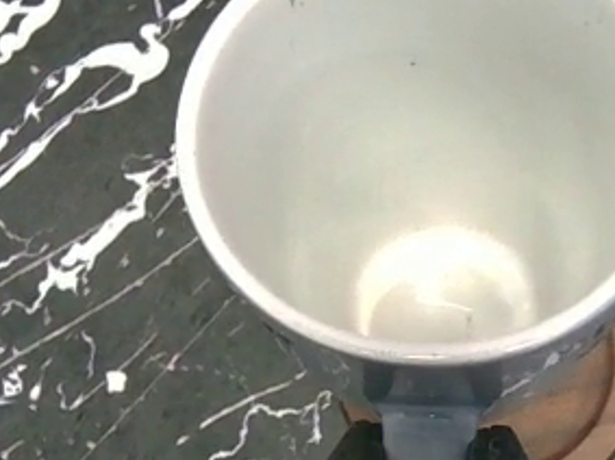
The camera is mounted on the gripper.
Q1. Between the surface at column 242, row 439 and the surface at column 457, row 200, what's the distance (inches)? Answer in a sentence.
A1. The surface at column 242, row 439 and the surface at column 457, row 200 are 5.2 in apart.

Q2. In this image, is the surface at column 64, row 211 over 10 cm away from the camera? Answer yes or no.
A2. Yes

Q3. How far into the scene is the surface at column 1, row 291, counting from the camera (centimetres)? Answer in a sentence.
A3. Relative to the camera, the surface at column 1, row 291 sits at a depth of 29.8 cm.

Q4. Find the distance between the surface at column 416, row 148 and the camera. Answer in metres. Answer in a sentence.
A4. The camera is separated from the surface at column 416, row 148 by 0.163 m.

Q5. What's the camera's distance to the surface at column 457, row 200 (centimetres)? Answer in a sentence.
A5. The camera sees the surface at column 457, row 200 at a depth of 16.9 cm.

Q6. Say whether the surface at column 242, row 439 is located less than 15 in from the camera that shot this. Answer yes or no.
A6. Yes

